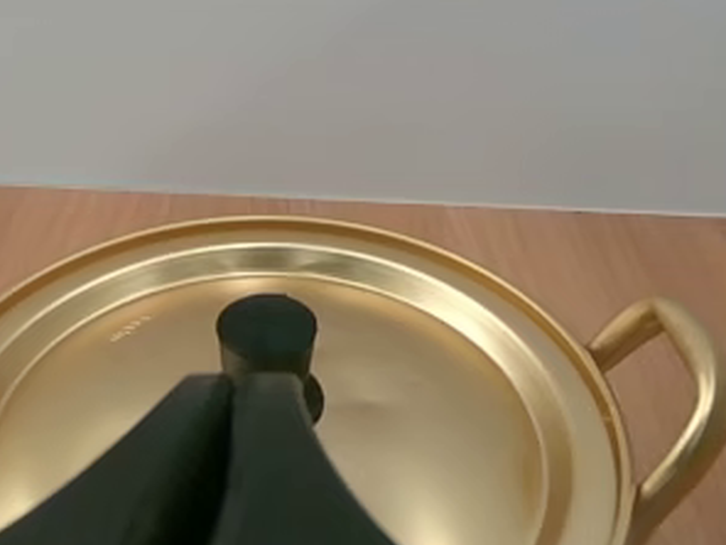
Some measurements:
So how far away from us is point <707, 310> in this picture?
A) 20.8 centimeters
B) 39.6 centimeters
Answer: B)
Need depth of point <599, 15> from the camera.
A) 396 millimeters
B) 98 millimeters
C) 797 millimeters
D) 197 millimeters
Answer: A)
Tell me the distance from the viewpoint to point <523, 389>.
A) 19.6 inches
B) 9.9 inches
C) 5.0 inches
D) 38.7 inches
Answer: B)
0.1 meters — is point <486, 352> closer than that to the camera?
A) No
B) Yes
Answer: A)
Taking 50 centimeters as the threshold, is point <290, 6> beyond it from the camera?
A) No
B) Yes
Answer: A)
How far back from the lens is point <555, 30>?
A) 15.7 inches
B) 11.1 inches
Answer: A)
